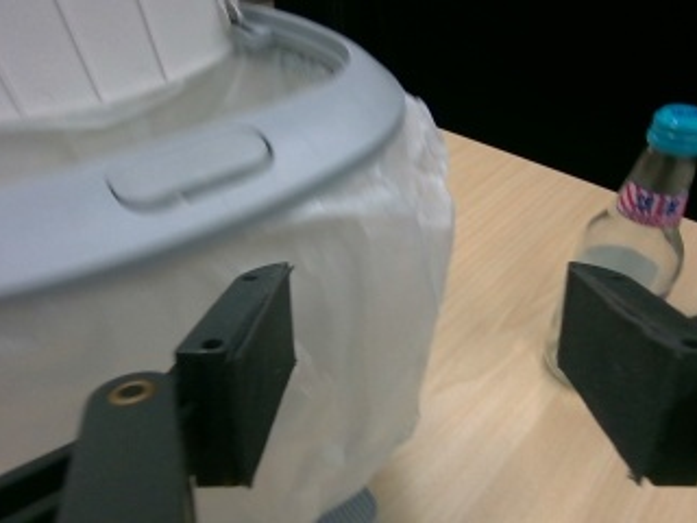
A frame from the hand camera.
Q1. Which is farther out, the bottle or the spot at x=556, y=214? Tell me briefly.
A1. That's the spot at x=556, y=214.

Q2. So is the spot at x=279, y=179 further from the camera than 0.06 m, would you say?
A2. Yep

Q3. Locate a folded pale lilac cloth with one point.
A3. I can't see the folded pale lilac cloth here.

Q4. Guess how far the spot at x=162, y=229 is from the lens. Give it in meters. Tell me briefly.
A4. 0.118 m from the camera.

